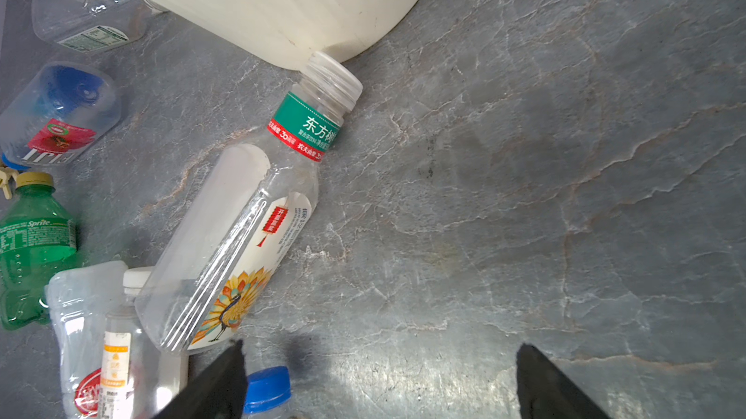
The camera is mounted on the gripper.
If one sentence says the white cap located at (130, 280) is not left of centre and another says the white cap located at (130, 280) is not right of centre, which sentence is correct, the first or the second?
the second
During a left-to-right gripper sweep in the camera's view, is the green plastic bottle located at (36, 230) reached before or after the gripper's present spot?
before
